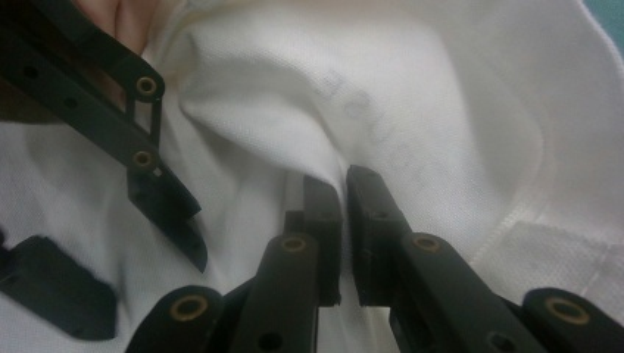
When you look at this picture and think about how far things are from the camera, which would you say is nearer, the spot at (56, 196) or the spot at (296, 278)?
1. the spot at (56, 196)
2. the spot at (296, 278)
=> 2. the spot at (296, 278)
What's the camera's distance to the spot at (199, 166)?
1. 238 mm
2. 115 mm
3. 1028 mm
4. 495 mm
=> 2. 115 mm
Can you estimate how far the spot at (429, 240) is from the spot at (296, 278)?
1. 30 mm
2. 62 mm
=> 1. 30 mm
Find which of the spot at (168, 339) and the spot at (236, 174) lies farther from the camera.
1. the spot at (168, 339)
2. the spot at (236, 174)
=> 2. the spot at (236, 174)
Camera-to-spot at (409, 253) range?
1. 267 mm
2. 66 mm
3. 105 mm
4. 167 mm
=> 2. 66 mm
